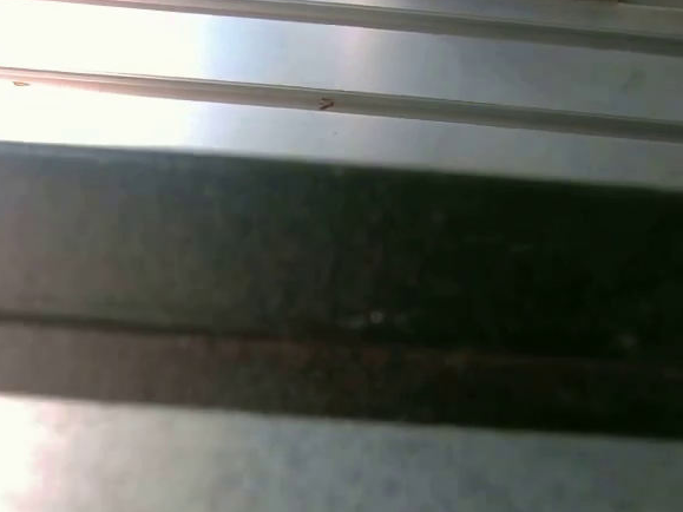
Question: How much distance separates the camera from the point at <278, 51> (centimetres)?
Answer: 20.4

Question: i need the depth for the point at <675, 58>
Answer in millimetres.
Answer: 205

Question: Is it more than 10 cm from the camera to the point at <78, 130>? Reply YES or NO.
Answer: YES

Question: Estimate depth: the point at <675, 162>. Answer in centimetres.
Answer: 19.9

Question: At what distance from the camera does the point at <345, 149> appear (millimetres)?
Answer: 200

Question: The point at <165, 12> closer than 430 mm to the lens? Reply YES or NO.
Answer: YES

